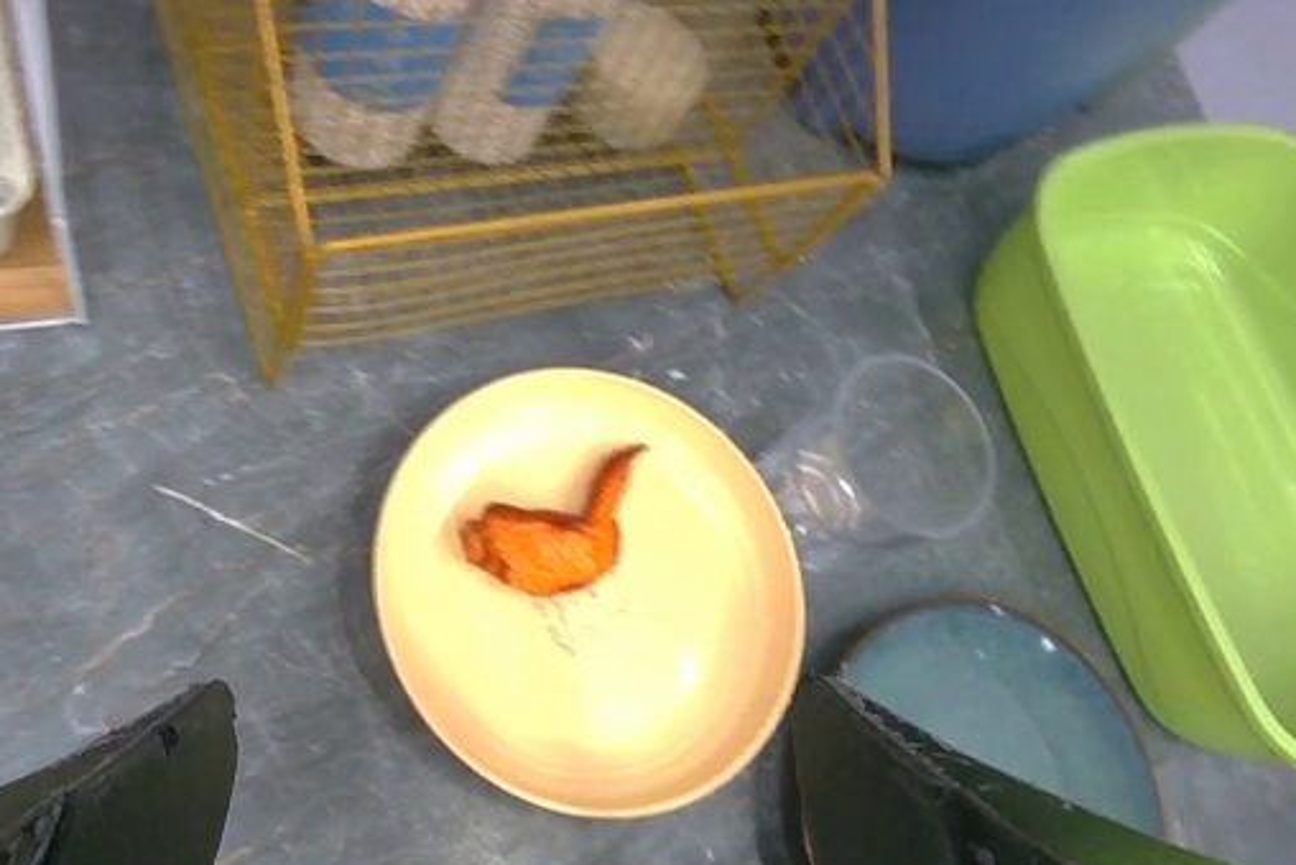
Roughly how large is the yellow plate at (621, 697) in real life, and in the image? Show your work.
Real size ~ 19.8 cm
Opposite edges: (588, 371), (588, 815)
Size in pixels = 815 - 371 = 444 px
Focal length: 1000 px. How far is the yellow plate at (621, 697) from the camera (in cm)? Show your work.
Depth = focal length * real size / size in pixels = 1000 * 19.8 / 444 = 44.6 cm
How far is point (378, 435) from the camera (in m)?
0.447
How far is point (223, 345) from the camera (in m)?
0.434
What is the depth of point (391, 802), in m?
0.408
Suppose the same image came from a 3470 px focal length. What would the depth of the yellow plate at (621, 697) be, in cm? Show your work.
Depth = focal length * real size / size in pixels = 3470 * 19.8 / 444 = 154.7 cm
